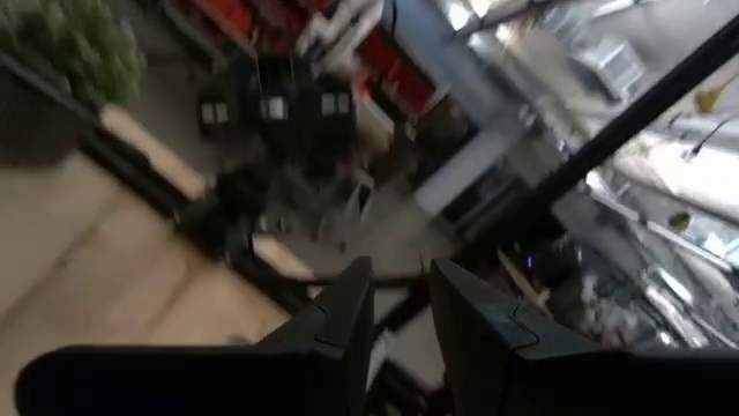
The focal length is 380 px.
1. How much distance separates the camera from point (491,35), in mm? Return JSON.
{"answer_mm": 4057}
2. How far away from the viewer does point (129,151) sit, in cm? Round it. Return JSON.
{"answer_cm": 66}
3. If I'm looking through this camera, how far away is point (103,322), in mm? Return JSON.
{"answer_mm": 427}
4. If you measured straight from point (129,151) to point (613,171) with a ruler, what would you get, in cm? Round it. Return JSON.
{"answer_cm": 455}
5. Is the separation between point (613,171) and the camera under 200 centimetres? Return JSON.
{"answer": false}
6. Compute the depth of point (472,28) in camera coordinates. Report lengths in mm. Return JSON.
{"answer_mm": 4056}
